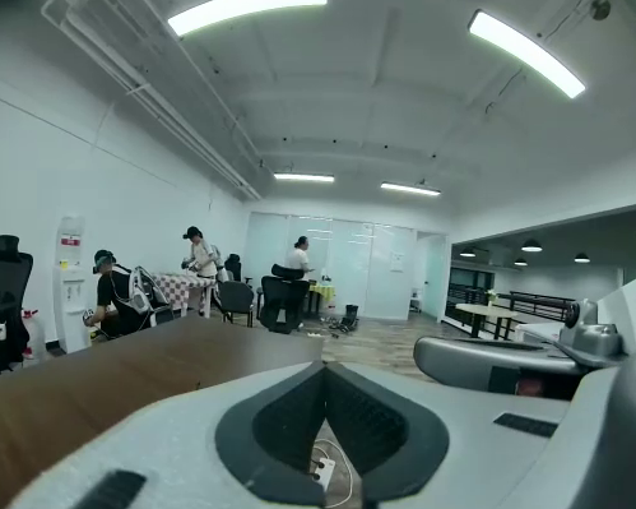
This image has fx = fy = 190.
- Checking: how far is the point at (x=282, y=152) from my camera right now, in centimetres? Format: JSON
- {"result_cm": 385.5}
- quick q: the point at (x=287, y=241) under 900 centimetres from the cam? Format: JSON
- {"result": true}
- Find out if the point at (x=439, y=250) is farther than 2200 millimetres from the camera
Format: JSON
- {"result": true}
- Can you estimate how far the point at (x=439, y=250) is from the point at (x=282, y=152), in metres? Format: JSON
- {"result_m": 4.685}
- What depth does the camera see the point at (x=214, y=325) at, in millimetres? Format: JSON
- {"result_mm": 909}
